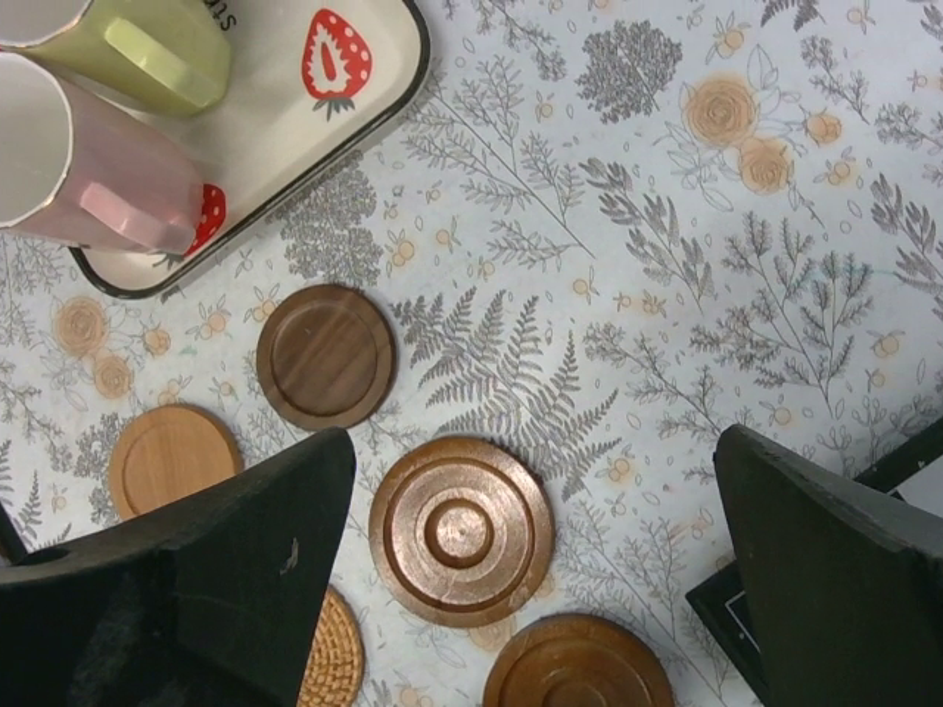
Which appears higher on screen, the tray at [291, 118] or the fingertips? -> In the 2D image, the tray at [291, 118] appears higher than the fingertips.
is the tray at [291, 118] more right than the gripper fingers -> no
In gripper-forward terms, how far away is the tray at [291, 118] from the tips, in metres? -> Something like 0.289 m.
